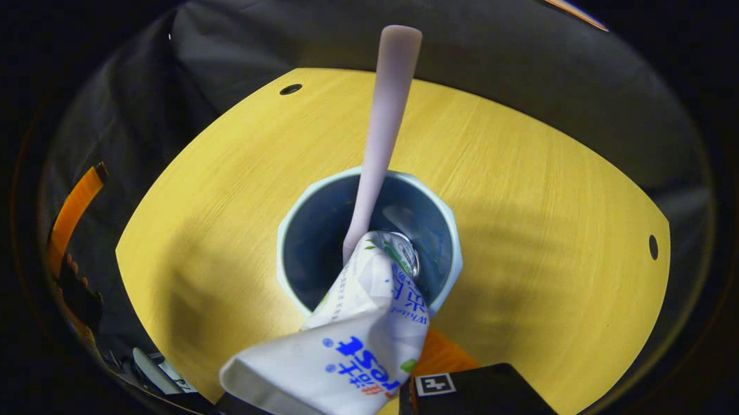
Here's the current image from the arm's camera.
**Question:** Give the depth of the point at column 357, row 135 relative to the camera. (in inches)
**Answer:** 12.9 in

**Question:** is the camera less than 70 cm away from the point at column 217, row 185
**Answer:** yep

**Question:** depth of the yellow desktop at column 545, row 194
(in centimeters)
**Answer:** 24.5 cm

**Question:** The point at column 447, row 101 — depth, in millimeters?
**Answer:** 363 mm

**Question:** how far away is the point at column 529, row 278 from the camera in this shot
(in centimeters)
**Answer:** 19.1 cm

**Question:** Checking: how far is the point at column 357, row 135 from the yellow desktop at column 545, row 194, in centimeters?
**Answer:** 29.2 cm

